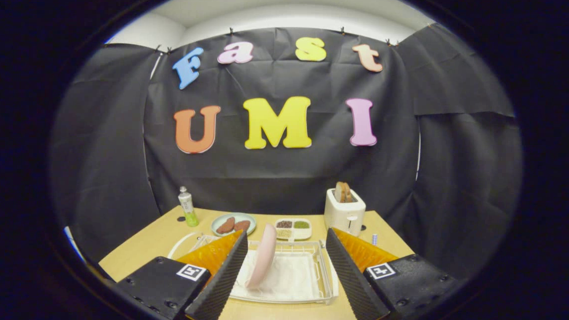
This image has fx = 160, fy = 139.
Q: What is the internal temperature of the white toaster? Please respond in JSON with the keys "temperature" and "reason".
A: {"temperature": null, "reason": "The temperature of the toaster cannot be determined from a photo."}
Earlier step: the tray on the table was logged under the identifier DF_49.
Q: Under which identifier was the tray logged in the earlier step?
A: The identifier DF_49.
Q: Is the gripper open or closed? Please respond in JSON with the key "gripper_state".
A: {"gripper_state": "open"}
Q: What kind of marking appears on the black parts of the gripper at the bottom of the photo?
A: Each side bears a square black-and-white fiducial-style marker.
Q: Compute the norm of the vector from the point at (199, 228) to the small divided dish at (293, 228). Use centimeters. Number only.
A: 42.2
